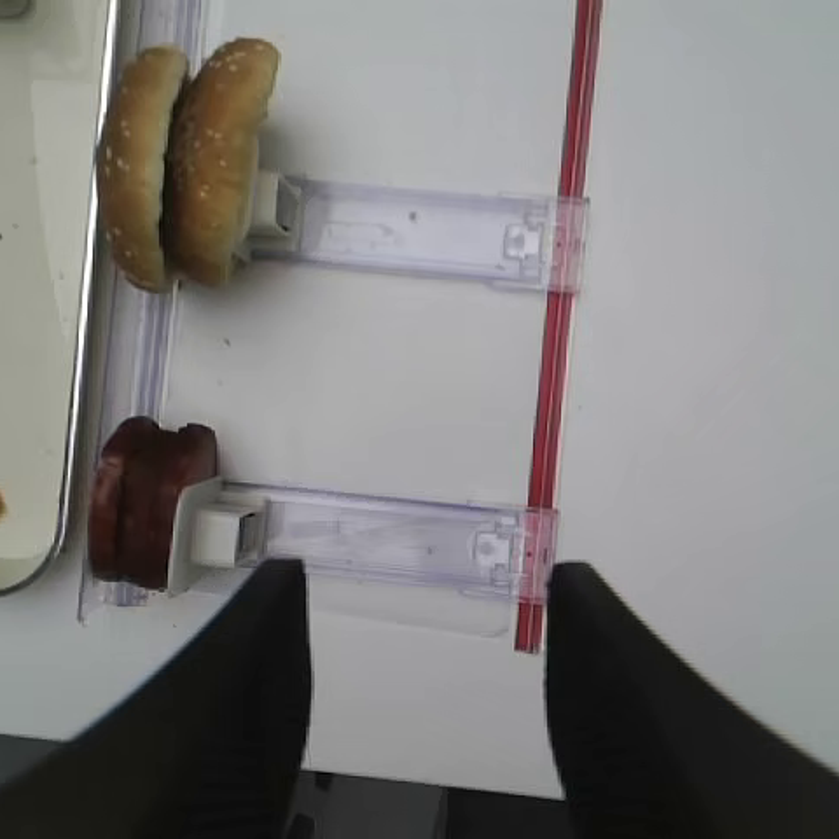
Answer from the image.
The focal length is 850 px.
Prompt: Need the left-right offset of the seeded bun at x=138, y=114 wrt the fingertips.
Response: Left by 3.4 inches

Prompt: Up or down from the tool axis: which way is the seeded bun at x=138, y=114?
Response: Up

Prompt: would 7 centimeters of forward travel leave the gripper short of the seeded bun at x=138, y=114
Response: Yes

